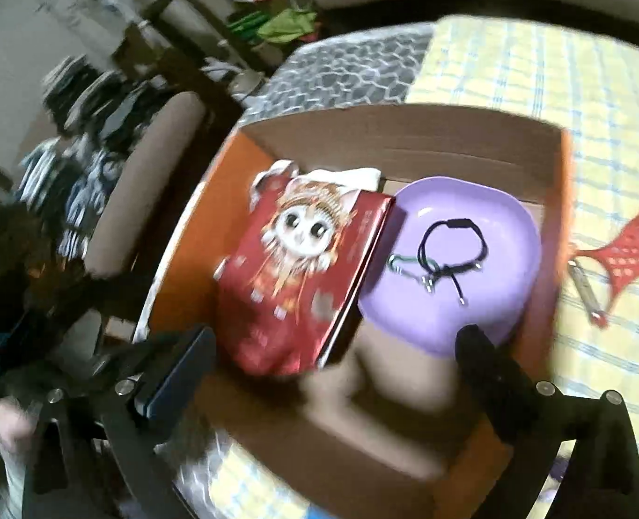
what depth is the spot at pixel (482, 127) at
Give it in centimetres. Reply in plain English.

The depth of the spot at pixel (482, 127) is 15 cm.

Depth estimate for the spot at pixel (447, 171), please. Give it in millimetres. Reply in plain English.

Looking through the camera, the spot at pixel (447, 171) is about 210 mm away.

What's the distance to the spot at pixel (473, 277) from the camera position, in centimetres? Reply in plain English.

The spot at pixel (473, 277) is at a depth of 19 cm.

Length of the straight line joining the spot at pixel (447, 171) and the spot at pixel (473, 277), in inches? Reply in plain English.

The direct distance between the spot at pixel (447, 171) and the spot at pixel (473, 277) works out to 3 in.

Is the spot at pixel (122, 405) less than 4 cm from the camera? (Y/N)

N

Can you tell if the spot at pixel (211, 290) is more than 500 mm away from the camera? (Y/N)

N

